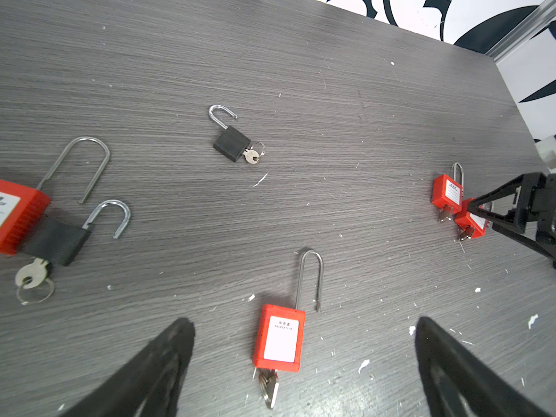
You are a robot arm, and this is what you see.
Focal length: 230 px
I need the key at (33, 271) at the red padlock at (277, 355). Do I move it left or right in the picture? Right.
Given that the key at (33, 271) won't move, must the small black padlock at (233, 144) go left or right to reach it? Left.
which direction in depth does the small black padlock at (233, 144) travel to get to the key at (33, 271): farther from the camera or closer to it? Closer.
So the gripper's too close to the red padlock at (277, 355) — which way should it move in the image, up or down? Up.
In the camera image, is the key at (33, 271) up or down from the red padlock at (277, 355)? Up.
